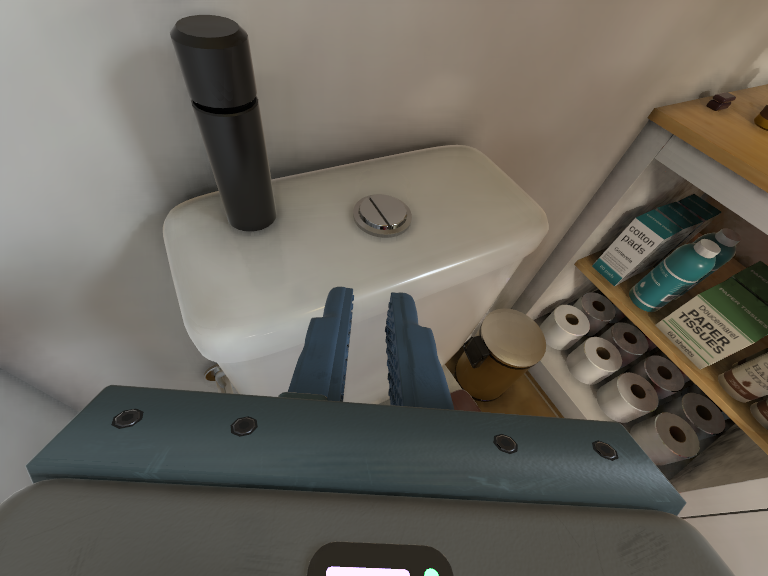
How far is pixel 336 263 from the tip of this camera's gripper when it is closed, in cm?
13.2

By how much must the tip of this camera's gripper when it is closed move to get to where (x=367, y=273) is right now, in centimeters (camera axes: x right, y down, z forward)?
(-0.7, -2.1, 12.2)

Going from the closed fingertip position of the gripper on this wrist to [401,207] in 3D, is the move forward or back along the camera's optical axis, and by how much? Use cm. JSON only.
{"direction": "forward", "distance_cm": 16.2}

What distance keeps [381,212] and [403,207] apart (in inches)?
0.87

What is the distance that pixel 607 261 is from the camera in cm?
83.7

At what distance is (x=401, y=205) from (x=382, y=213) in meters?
0.02

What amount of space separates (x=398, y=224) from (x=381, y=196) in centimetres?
3.7

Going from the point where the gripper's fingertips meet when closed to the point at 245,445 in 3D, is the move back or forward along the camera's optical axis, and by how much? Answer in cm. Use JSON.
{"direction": "back", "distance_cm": 10.1}

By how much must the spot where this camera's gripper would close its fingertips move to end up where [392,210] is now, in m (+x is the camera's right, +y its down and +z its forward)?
(0.014, -0.080, 0.158)

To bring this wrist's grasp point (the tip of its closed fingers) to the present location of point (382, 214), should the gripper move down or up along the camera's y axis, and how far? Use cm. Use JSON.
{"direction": "up", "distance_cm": 7.5}

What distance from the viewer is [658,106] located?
609 millimetres

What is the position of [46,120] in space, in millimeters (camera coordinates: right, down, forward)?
(-230, -114, 242)

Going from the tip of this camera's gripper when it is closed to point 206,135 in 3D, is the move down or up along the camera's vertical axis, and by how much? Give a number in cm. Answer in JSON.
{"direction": "up", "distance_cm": 10.9}

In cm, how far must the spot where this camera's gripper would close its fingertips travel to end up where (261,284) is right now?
13.5

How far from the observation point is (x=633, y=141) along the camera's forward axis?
0.66 m

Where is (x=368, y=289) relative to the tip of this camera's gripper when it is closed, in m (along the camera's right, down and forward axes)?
(-0.006, -0.008, 0.116)

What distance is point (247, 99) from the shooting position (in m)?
0.22

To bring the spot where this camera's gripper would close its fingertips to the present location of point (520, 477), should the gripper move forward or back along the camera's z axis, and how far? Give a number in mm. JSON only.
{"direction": "back", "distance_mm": 100}

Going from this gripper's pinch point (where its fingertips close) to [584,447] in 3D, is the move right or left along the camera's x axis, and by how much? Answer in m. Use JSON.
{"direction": "right", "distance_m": 0.047}

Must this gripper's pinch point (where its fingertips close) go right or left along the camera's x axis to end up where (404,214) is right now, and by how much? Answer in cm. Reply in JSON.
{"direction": "right", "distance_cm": 2.5}
